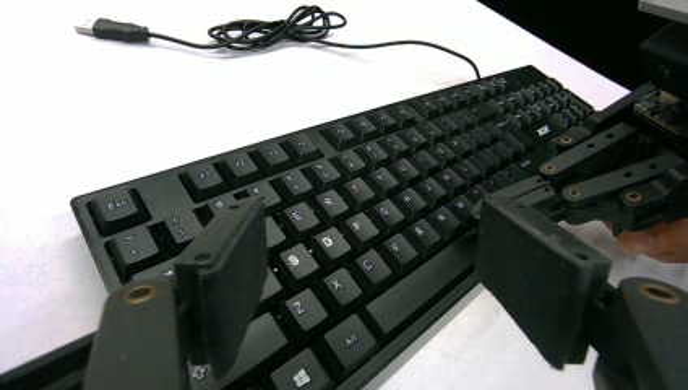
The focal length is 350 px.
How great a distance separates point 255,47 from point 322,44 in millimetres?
69

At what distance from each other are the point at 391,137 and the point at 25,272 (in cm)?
19.2

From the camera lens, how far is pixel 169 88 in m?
0.23

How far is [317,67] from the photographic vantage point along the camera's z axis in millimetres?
302

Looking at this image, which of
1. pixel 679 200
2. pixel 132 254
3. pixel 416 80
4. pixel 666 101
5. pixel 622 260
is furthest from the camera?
pixel 416 80

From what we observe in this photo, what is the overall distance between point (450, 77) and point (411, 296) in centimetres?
26.6

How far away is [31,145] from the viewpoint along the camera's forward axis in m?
0.18

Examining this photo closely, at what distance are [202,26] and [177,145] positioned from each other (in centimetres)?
15.0

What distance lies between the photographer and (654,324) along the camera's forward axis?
5.5 cm

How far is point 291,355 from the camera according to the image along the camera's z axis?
0.438 feet

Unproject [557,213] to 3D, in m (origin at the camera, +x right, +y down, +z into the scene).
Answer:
(0.111, 0.009, 0.183)

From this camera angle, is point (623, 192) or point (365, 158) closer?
point (623, 192)

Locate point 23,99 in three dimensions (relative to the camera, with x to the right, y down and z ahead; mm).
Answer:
(-180, -53, 196)

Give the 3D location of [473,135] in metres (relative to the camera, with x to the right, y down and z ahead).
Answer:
(0.093, -0.043, 0.255)

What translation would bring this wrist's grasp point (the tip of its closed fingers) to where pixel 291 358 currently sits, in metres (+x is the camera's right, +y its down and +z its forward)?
(-0.029, 0.052, 0.015)

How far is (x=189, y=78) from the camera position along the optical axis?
0.810 feet

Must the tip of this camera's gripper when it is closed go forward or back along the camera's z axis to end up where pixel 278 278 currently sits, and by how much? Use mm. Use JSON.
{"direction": "forward", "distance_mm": 36}

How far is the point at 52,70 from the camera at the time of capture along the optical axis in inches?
8.54

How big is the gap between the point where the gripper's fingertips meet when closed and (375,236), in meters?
0.06

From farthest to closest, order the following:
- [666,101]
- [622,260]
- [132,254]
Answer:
[622,260]
[666,101]
[132,254]

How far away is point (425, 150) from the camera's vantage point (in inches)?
9.05

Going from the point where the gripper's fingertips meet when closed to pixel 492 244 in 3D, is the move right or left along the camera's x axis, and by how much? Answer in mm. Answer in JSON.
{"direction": "right", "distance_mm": 29}

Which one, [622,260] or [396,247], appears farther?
[622,260]

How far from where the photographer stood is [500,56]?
426 millimetres

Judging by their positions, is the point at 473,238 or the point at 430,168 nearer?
the point at 473,238

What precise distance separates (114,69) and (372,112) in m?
0.17

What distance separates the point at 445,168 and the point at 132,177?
0.18m
